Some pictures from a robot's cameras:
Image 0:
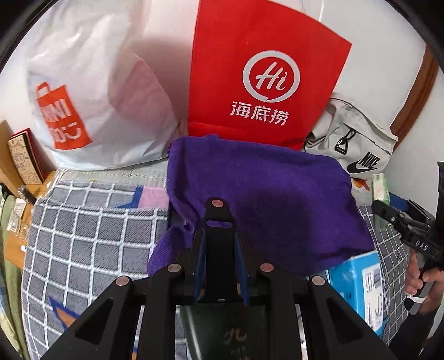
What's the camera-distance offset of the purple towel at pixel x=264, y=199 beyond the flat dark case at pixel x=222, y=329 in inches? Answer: 6.0
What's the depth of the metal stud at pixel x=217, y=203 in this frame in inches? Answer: 5.4
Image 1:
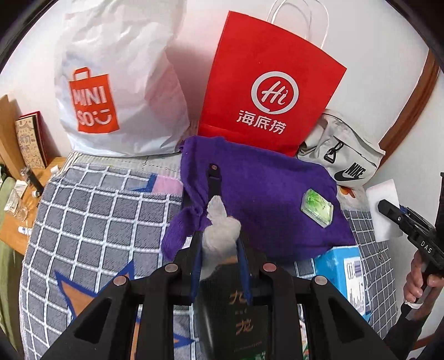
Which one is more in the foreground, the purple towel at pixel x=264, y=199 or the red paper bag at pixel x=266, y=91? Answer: red paper bag
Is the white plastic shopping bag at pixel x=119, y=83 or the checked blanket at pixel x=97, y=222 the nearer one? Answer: white plastic shopping bag
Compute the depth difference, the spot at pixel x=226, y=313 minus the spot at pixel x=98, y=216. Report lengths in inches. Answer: -2.8
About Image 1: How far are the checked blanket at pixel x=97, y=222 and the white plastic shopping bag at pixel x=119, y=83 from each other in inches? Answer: 7.5
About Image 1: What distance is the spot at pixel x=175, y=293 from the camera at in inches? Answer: 2.5
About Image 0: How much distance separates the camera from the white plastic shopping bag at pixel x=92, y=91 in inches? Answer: 4.3
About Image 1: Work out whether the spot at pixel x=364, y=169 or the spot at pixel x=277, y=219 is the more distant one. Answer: spot at pixel x=364, y=169
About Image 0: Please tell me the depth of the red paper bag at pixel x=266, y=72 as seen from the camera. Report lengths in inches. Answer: 7.3
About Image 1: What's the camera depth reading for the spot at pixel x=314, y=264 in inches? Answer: 10.0
